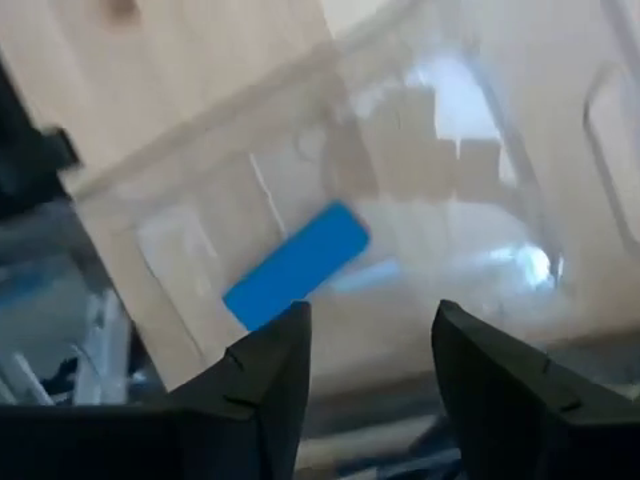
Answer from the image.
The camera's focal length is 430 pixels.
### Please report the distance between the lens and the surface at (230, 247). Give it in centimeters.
26.6 centimeters

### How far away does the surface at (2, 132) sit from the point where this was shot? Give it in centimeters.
27.3 centimeters

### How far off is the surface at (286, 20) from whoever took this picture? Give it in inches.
8.8 inches

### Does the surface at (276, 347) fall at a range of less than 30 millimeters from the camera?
no

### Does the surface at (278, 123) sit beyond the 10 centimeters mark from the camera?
yes

